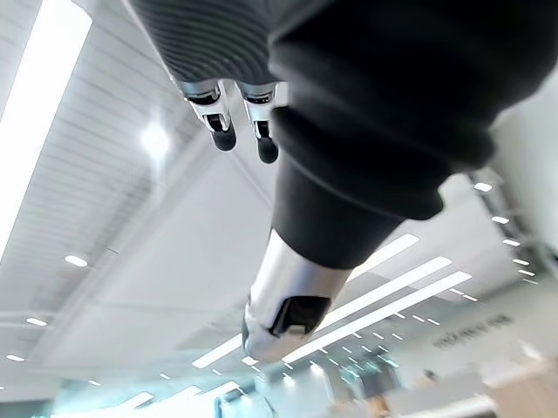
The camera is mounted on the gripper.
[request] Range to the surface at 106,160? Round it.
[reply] 1.4 meters, roughly.
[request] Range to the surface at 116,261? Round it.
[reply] 2.0 meters, roughly.
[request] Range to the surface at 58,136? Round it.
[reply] 1.3 meters, roughly.
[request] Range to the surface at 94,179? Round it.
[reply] 1.5 meters, roughly.
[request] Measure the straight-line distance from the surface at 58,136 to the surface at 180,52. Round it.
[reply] Looks like 1.6 meters.
